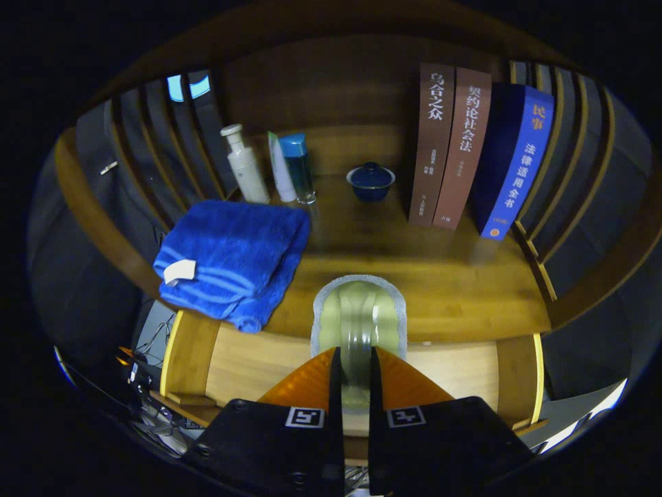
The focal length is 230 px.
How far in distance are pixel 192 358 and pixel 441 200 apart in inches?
17.82

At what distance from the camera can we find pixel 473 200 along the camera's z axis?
31.2 cm

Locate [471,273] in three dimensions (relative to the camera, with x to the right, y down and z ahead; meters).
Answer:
(0.176, 0.034, 0.244)

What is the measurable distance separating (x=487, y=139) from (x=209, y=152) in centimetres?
45.0

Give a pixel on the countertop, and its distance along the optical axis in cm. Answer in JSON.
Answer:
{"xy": [434, 275], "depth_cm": 25.1}

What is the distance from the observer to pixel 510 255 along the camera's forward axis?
24.9 centimetres

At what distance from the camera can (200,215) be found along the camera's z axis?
0.275 metres

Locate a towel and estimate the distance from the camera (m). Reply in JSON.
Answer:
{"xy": [235, 259], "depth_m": 0.234}

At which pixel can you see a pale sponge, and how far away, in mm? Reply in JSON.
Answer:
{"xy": [358, 317], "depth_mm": 139}

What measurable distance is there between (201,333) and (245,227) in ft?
0.701

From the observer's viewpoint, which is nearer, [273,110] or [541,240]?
[541,240]

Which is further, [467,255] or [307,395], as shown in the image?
[467,255]

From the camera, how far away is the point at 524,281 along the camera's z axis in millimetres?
214

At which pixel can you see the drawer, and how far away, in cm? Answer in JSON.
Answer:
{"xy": [274, 362], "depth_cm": 29.6}

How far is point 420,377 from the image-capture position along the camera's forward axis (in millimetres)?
87

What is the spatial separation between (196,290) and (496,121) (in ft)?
1.439

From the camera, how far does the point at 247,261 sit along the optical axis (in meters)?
0.231

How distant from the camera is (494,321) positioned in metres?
0.192

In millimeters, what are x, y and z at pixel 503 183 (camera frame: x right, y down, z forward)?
(204, -94, 203)

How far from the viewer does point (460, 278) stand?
24.1 centimetres

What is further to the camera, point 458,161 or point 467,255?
point 467,255
